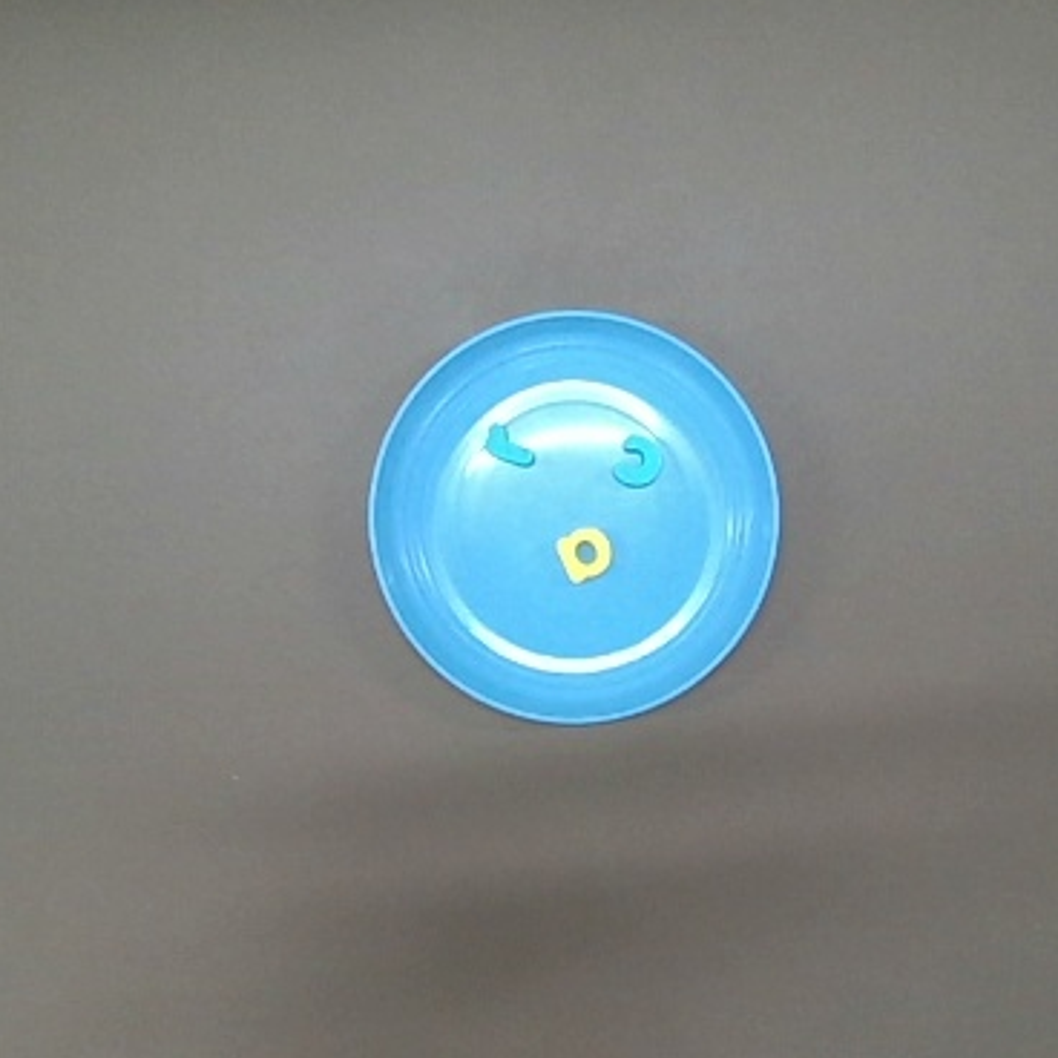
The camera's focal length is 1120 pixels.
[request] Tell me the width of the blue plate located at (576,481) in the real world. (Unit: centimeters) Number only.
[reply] 19.7
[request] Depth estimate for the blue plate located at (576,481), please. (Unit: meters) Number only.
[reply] 0.554
